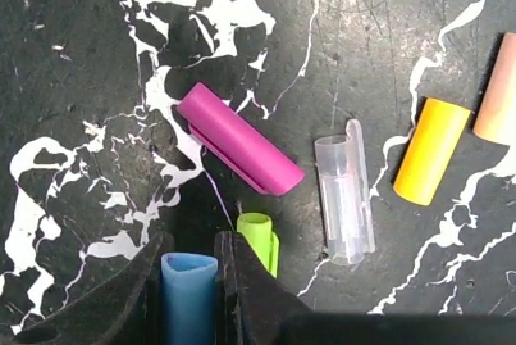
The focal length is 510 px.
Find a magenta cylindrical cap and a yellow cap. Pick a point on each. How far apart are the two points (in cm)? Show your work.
Magenta cylindrical cap: at (217, 125), depth ≈ 14.6 cm
Yellow cap: at (442, 122), depth ≈ 14.5 cm
Difference across the image ≈ 6.5 cm
Depth difference = 14.6 - 14.5 = 0.1 cm
Total distance = √(difference across the image² + depth difference²) = √(6.5² + 0.1²) = 6.5 cm
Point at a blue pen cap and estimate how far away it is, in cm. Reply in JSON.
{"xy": [188, 275], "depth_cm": 11.3}
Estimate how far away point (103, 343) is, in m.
0.065
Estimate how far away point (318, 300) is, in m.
0.174
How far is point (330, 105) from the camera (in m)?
0.153
